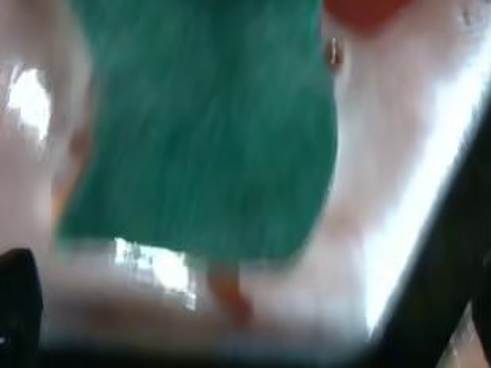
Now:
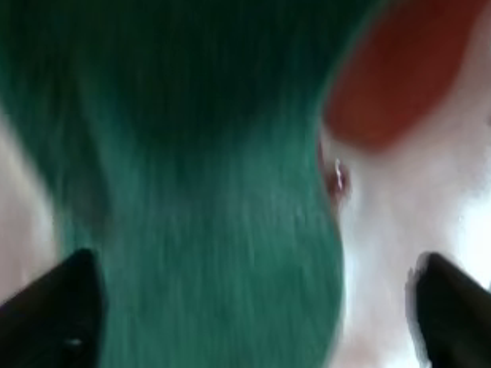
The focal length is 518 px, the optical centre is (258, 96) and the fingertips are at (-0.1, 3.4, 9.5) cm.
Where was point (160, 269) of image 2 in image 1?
[188, 111]
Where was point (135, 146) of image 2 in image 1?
out of view
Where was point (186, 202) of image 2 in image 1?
[214, 53]
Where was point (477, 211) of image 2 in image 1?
[446, 92]
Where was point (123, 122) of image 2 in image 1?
out of view
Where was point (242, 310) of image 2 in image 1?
[254, 154]
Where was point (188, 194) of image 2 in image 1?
[216, 47]
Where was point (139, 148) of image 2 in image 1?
out of view
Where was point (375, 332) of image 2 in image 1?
[357, 204]
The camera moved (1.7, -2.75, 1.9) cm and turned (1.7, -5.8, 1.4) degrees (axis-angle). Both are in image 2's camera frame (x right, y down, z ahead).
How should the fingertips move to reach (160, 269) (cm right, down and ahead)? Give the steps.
In image 1: (188, 111)
Lens distortion: small
Without the rotation = (188, 111) rotated by (-1.7, 5.8, -1.4) degrees = (241, 127)
Shift in y = 127 - 269 = -142 px
Pixels from centre = 127 - 96 = 31 px
Depth = (focal length × move down - pixels from centre × move ahead) / shift = (518 × (-2.75) - 31 × 1.9) / (-142) = (-1424.5 - 58.9) / (-142) = -1483.4 / (-142) = 10.4 cm
Right of the camera = (x - centre x) × depth / focal length = (160 - 258) × 10.4 / 518 = -2.0 cm
Down from the camera = (y - centre y) × depth / focal length = (269 - 96) × 10.4 / 518 = 3.5 cm
From the fingertips = (right, down, depth) - fingertips = (-2.0, 3.5, 10.4) - (-0.1, 3.4, 9.5) = (-1.9, 0.1, 0.9) cm
Is that point where the fingertips would close? maybe
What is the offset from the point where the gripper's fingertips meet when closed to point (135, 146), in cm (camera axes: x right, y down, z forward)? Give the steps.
In image 1: out of view, so can't triangulate
Estimated depth ≈ 10.1 cm
Right of the camera = (x - centre x) × depth / focal length = (135 - 258) × 10.1 / 518 = -2.4 cm
Down from the camera = (y - centre y) × depth / focal length = (146 - 96) × 10.1 / 518 = 1.0 cm
From the fingertips = (right, down, depth) - fingertips = (-2.4, 1.0, 10.1) - (-0.1, 3.4, 9.5) = (-2.3, -2.4, 0.6) cm
Is that point where the fingertips would close? no
